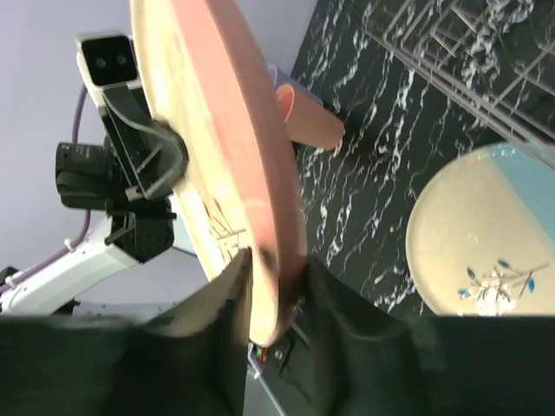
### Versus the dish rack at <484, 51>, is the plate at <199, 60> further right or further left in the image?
Left.

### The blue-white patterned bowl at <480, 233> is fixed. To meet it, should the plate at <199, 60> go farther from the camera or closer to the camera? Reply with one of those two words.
Farther.

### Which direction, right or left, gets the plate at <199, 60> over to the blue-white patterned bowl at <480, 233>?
Right.

